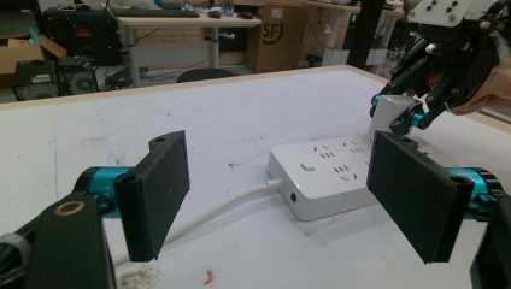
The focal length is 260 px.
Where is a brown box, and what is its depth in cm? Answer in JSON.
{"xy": [275, 39], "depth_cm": 262.0}
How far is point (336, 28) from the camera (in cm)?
219.0
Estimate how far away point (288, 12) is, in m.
2.550
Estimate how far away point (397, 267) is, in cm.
21.6
